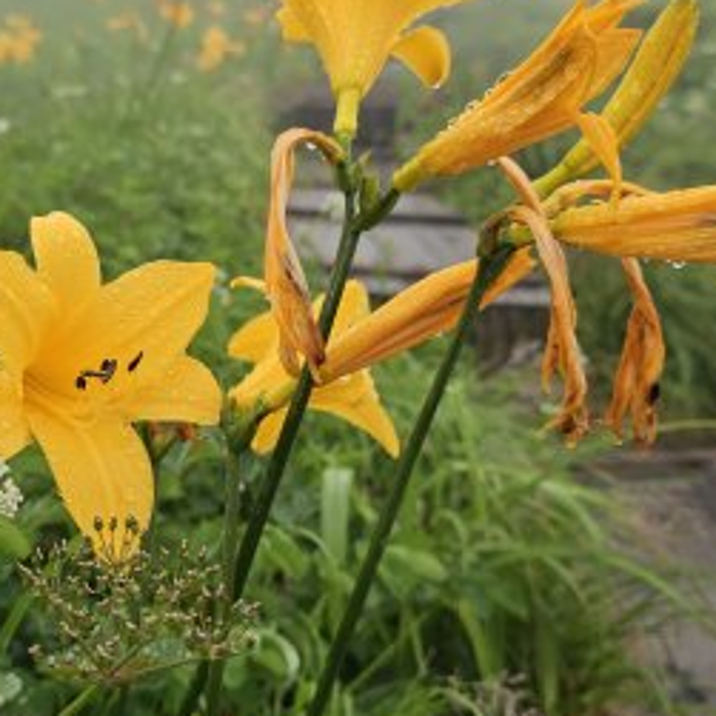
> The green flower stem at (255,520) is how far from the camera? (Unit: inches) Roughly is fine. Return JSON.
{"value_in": 19}
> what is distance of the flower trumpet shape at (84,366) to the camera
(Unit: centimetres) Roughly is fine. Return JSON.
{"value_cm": 46}
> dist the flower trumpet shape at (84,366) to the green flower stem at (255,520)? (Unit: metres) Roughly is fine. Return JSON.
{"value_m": 0.07}
